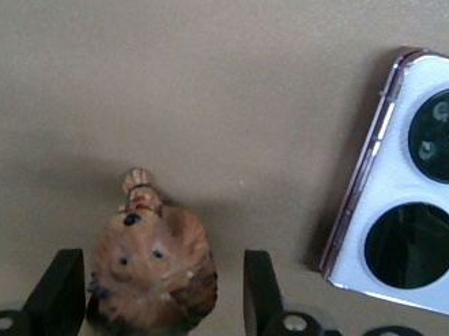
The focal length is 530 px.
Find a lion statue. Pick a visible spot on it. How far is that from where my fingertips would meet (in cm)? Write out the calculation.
Where the fingertips would meet: at (162, 301), depth ≈ 16.4 cm
Lion statue: at (150, 267), depth ≈ 11.4 cm
Forward = object depth - fingertip depth = 11.4 - 16.4 = -5.0 cm
Right of the fingertips ≈ 0.0 cm
Down from the fingertips ≈ -2.6 cm
Total distance = √(forward² + right² + down²) = √((-5.0)² + 0.0² + (-2.6)²) = 5.6 cm
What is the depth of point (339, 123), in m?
0.180
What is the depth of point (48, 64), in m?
0.177
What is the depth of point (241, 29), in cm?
17.4
